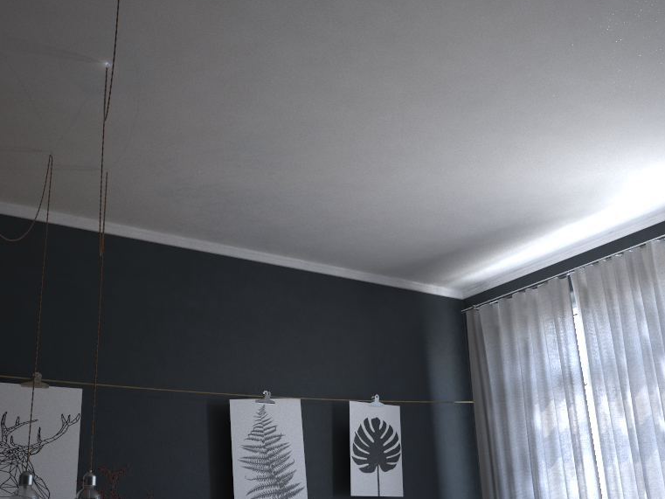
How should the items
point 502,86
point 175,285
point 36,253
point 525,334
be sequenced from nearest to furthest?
point 502,86
point 36,253
point 175,285
point 525,334

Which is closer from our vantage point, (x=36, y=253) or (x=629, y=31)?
(x=629, y=31)

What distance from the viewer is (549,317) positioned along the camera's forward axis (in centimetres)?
486

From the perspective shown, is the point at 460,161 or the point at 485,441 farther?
the point at 485,441

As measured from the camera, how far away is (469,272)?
537 cm

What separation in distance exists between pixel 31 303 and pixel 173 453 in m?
1.06

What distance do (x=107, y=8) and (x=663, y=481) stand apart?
138 inches

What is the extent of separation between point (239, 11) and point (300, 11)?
0.67 ft

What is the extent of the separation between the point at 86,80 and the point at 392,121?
4.15 feet

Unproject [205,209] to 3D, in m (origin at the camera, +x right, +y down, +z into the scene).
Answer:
(-0.68, -0.21, 4.21)

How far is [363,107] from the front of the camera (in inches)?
130

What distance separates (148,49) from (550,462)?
10.9 ft

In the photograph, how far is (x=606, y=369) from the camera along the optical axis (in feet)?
14.4

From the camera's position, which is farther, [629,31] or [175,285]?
[175,285]

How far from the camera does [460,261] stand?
16.9 ft

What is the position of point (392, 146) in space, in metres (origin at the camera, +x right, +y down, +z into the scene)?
(0.28, -0.48, 3.63)

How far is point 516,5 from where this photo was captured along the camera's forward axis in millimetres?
2710

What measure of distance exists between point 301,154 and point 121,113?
83cm

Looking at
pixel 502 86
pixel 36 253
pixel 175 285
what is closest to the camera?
pixel 502 86

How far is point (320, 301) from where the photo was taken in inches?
198

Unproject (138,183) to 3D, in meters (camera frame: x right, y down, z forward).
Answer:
(-0.95, -0.32, 3.90)

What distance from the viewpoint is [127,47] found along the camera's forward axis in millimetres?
2876

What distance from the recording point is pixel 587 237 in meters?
4.83
